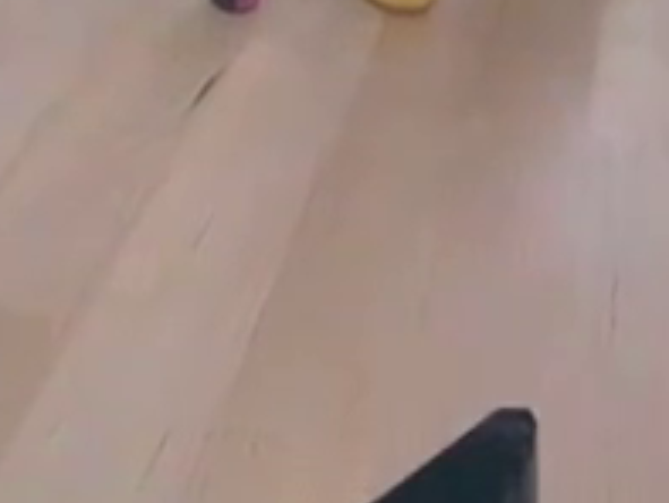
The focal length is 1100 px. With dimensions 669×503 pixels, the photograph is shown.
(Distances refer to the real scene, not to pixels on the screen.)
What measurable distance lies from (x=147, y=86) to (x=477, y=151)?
0.121 meters

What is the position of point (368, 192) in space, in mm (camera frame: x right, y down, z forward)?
(13, -21, 399)

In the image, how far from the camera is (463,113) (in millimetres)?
439

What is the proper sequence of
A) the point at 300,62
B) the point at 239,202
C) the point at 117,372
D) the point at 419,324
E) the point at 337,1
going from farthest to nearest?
the point at 337,1 > the point at 300,62 > the point at 239,202 > the point at 419,324 > the point at 117,372

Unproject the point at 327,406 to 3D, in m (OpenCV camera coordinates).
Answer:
(-0.001, 0.045, 0.330)

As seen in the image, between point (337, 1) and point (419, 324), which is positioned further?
point (337, 1)

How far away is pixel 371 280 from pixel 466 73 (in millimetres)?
129

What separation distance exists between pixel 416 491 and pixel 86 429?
242 mm

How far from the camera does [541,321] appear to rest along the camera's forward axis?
14.32 inches

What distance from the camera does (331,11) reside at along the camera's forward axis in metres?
0.476

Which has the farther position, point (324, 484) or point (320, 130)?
point (320, 130)

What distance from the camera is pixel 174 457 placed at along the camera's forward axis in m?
0.313

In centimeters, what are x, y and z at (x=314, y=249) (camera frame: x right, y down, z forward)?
(-0.5, 0.0, 37.6)

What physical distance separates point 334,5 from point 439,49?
49mm

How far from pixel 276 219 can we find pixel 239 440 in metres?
0.091

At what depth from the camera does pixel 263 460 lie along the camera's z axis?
31.5cm

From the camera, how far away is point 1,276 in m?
0.352

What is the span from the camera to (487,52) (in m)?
0.471

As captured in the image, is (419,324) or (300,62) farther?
(300,62)

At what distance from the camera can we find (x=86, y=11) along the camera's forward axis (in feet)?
1.480

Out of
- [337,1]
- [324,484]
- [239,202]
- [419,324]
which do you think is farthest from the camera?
[337,1]

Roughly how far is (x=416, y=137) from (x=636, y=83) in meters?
0.114

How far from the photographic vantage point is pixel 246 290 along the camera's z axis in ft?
1.179
